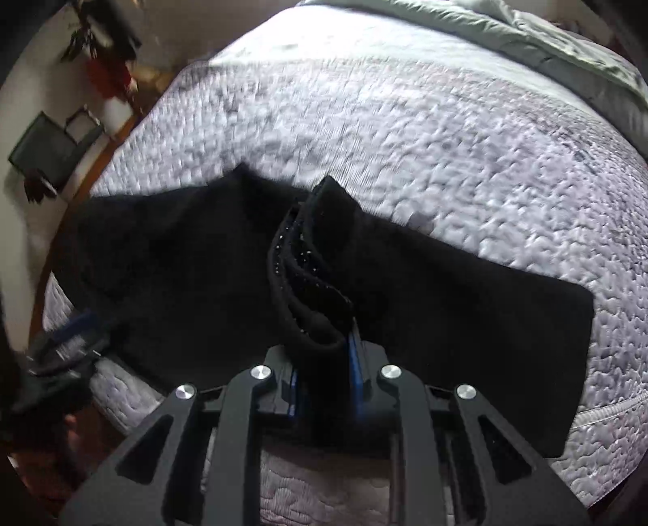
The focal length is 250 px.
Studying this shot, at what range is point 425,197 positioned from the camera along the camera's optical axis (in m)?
0.21

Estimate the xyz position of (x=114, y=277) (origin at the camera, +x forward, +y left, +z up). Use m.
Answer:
(0.203, 0.234, -0.013)

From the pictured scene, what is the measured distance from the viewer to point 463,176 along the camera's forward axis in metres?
0.22

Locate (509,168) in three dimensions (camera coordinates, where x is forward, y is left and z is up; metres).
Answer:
(0.211, -0.211, 0.113)

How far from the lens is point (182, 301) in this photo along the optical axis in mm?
193

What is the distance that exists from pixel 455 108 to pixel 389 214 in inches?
9.02

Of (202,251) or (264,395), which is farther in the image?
(202,251)

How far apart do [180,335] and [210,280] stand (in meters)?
0.06

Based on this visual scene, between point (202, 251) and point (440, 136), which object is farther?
point (440, 136)

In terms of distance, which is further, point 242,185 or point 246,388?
point 242,185

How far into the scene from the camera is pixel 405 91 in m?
0.30

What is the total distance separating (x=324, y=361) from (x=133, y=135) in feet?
2.21

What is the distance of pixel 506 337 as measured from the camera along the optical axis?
150 mm

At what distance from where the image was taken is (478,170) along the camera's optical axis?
8.50 inches

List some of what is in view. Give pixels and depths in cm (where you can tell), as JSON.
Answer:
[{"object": "flat cloth", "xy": [162, 263], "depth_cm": 20.5}, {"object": "pants", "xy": [312, 275]}]

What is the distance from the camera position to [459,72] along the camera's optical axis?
1.132 feet

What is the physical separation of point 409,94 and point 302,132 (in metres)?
0.18

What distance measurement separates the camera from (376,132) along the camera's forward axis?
0.26 meters
